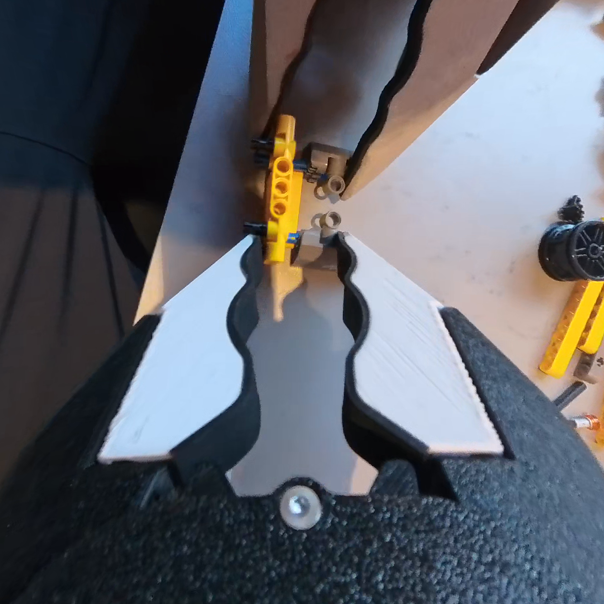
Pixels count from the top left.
depth of the surface at (x=174, y=100) relative to the surface at (x=174, y=547), how much more
Measure in cm.
23.3cm farther.

Let me know the depth of the surface at (x=570, y=7). Measure in cm.
The surface at (x=570, y=7) sits about 18.9cm away.

how far between the surface at (x=174, y=547) and the surface at (x=511, y=258)
Measure in cm.
Around 19.7cm, point to point.

